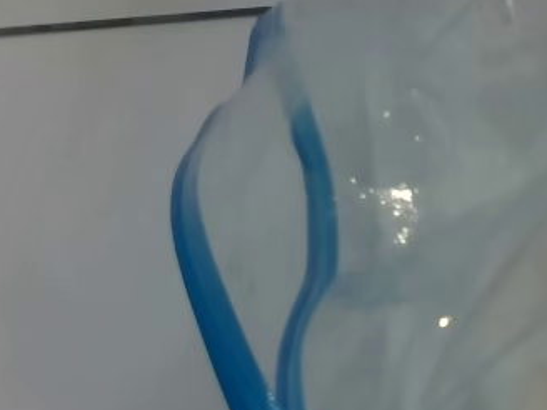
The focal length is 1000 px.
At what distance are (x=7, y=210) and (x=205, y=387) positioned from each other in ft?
0.67

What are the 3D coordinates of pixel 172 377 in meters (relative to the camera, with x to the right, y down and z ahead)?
(-0.079, 0.136, 0.793)

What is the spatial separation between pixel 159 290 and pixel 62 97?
157mm

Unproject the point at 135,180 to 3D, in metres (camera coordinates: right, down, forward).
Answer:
(-0.098, -0.017, 0.736)

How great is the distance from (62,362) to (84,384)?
0.081ft

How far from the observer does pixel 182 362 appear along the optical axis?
2.591ft

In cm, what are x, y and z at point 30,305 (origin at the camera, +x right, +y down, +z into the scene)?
(-17.9, 7.6, 76.5)

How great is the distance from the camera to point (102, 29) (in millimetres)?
705

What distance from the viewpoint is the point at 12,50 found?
710 mm

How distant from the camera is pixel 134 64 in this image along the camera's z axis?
71.1 centimetres

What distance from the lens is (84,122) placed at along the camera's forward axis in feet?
2.37

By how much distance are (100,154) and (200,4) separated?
0.418 feet

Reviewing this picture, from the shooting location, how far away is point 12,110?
2.363 ft

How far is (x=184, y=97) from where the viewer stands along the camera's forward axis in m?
0.72

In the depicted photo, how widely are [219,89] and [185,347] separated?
0.21 m

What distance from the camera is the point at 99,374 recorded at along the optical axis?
31.03 inches

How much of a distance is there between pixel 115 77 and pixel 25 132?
74 millimetres

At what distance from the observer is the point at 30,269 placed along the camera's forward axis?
2.475ft
